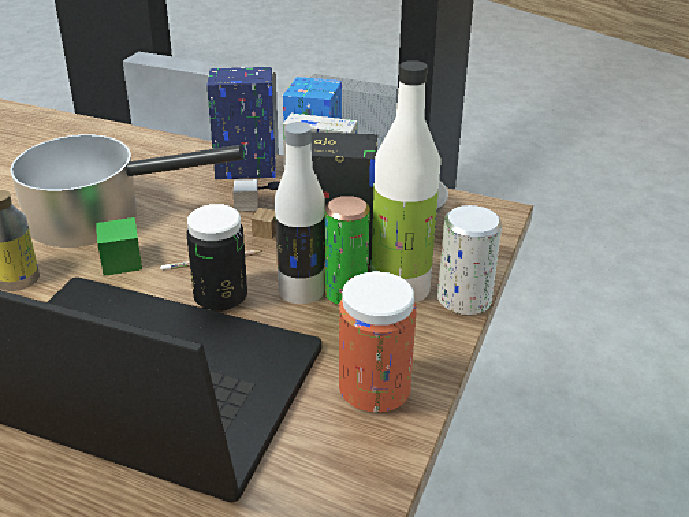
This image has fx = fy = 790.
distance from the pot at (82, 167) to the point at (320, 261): 46 cm
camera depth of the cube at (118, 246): 102 cm
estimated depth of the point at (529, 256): 267 cm
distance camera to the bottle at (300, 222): 93 cm
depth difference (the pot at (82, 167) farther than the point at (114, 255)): 17 cm
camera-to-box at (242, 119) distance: 119 cm
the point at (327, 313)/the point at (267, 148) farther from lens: The point at (267, 148)
